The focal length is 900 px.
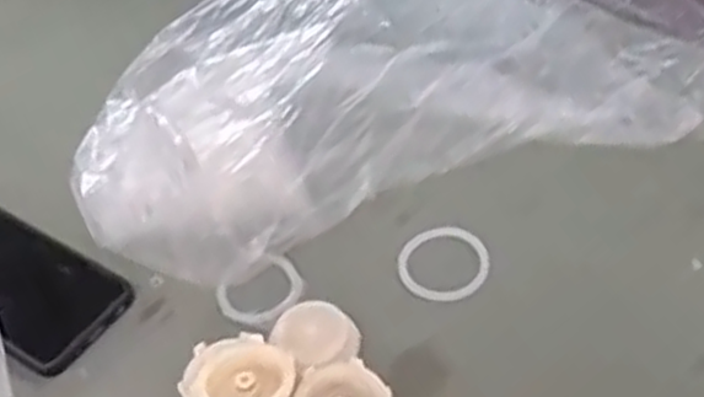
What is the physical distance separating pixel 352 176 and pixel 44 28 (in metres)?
0.394

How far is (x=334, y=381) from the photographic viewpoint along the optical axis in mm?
508

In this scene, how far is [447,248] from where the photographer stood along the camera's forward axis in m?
0.587

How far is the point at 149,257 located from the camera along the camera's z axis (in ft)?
1.887

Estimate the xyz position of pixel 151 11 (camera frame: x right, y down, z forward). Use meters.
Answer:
(-0.176, -0.164, 0.789)

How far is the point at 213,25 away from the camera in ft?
2.261

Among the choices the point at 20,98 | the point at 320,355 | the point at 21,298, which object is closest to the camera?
the point at 320,355

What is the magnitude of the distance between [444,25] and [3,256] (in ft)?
1.144

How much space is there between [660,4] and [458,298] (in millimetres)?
307

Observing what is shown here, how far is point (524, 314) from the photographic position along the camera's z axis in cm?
55.0

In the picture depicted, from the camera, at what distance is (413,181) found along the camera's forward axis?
0.620 m

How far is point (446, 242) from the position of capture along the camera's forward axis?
588 millimetres

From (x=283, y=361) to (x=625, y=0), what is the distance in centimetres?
42.2

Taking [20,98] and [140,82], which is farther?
[20,98]

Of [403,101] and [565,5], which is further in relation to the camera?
[565,5]

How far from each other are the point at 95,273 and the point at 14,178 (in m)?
0.161

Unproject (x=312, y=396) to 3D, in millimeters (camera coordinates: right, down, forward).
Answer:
(-22, 110, 503)

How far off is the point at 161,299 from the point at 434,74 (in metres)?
0.234

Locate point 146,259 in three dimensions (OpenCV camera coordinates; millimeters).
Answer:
(-131, 39, 576)

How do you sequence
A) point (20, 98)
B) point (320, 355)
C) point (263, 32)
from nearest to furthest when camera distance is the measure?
point (320, 355) < point (263, 32) < point (20, 98)

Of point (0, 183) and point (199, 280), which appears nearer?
point (199, 280)

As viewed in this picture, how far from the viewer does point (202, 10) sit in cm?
70.1

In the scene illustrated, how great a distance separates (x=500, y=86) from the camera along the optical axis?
627 millimetres
